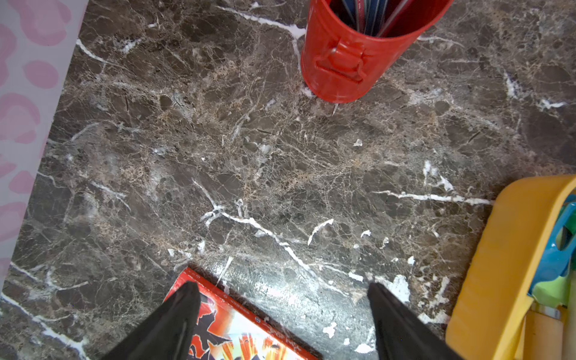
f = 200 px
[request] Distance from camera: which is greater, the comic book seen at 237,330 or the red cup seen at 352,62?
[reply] The comic book
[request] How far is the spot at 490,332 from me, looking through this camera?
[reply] 178 millimetres
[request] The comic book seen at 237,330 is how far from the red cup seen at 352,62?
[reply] 278 millimetres
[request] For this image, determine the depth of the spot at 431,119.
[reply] 235 millimetres
